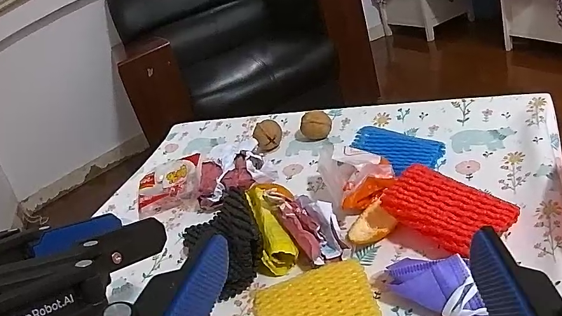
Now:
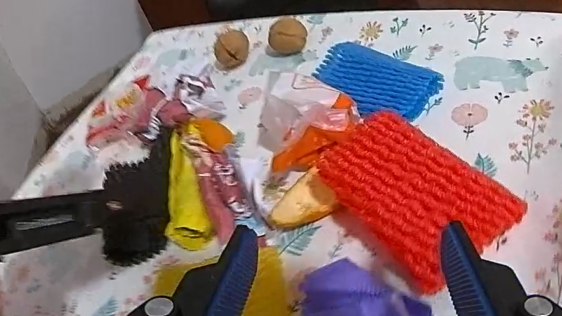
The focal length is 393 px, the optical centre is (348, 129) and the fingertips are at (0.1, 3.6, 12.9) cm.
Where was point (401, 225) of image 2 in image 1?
[446, 225]
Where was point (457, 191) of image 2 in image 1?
[475, 204]
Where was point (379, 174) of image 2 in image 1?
[424, 199]
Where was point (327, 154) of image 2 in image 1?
[384, 193]
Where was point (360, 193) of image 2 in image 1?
[415, 211]
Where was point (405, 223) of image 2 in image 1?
[448, 224]
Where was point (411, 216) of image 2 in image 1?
[450, 220]
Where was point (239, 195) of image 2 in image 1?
[322, 226]
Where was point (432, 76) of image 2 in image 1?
[438, 144]
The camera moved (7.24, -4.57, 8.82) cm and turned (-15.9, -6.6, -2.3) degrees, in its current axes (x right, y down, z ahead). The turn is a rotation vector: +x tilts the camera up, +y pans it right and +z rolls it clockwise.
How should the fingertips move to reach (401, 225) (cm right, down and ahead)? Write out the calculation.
Same point in image 1: (446, 225)
Lens distortion: small
Corrected for the turn = (446, 225) rotated by (15.9, 6.6, 2.3) degrees = (490, 120)
Disparity in y = 120 - 225 = -105 px
Pixels from centre = 120 - 129 = -9 px
Depth = (focal length * move down - pixels from centre * move ahead) / disparity = (393 * (-4.57) - (-9) * 8.82) / (-105) = (-1796.01 - (-79.38)) / (-105) = -1716.63 / (-105) = 16.3 cm
Right of the camera = (x - centre x) * depth / focal length = (401 - 348) * 16.3 / 393 = 2.2 cm
Down from the camera = (y - centre y) * depth / focal length = (225 - 129) * 16.3 / 393 = 4.0 cm
Offset = (right, down, depth) - fingertips = (2.2, 4.0, 16.3) - (0.1, 3.6, 12.9) = (2.1, 0.4, 3.4) cm
Between the fingers? no
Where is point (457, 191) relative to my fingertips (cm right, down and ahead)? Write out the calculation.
Same point in image 1: (475, 204)
Lens distortion: small
Corrected for the turn = (475, 204) rotated by (15.9, 6.6, 2.3) degrees = (524, 101)
Disparity in y = 101 - 191 = -90 px
Pixels from centre = 101 - 129 = -28 px
Depth = (focal length * move down - pixels from centre * move ahead) / disparity = (393 * (-4.57) - (-28) * 8.82) / (-90) = (-1796.01 - (-246.96)) / (-90) = -1549.05 / (-90) = 17.2 cm
Right of the camera: about 4.9 cm
Down from the camera: about 2.8 cm
Offset = (right, down, depth) - fingertips = (4.9, 2.8, 17.2) - (0.1, 3.6, 12.9) = (4.8, -0.8, 4.3) cm
Between the fingers? no
